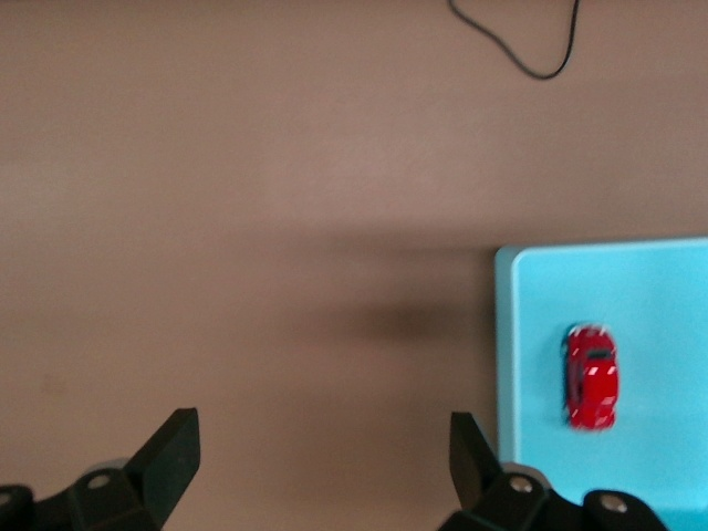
I'd like the distance from the camera to the blue box seen at 663,300. Measure in m. Format: JSON
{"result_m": 0.431}
How long do you think the red beetle toy seen at 592,375 is? Measure in m. Format: JSON
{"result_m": 0.106}
